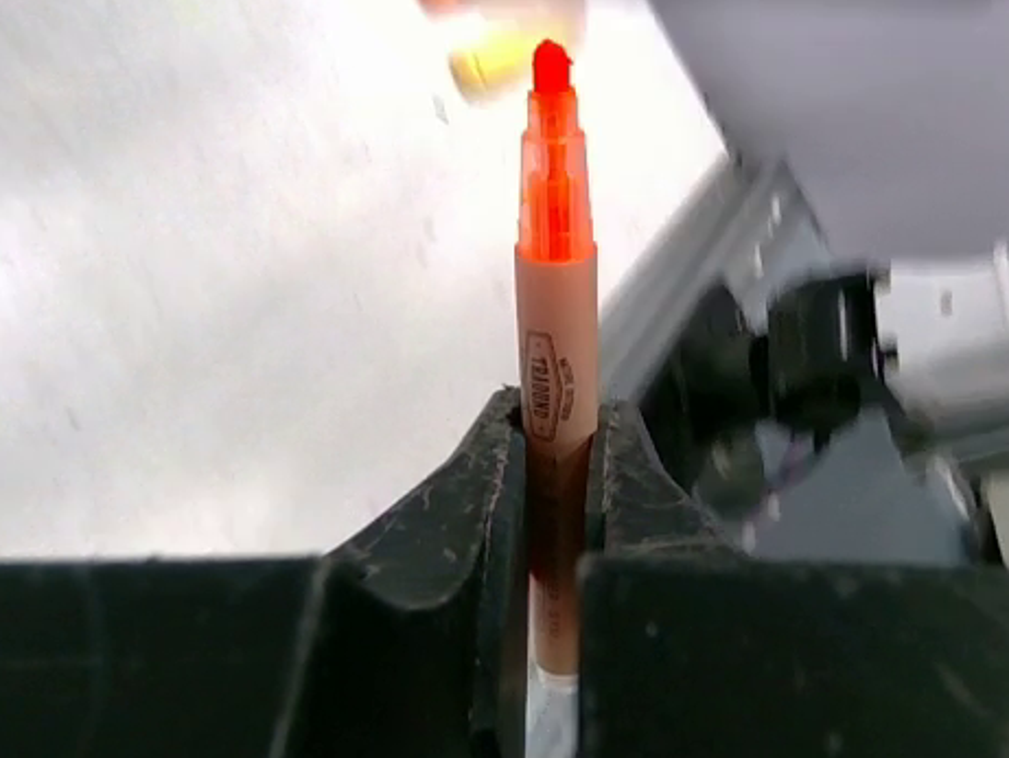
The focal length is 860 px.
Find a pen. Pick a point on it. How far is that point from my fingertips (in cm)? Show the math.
Where the fingertips would meet: pixel (572, 416), depth ~ 14.9 cm
Pen: pixel (559, 288), depth ~ 10.9 cm
Ahead = object depth - fingertip depth = 10.9 - 14.9 = -4.0 cm
Right of the fingertips ~ 0.0 cm
Down from the fingertips ~ -2.1 cm
Distance = sqrt(ahead**2 + right**2 + down**2) = sqrt((-4.0)**2 + 0.0**2 + (-2.1)**2) = 4.5 cm
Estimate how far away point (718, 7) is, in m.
0.707
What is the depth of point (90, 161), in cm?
31.8
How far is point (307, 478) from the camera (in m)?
0.353
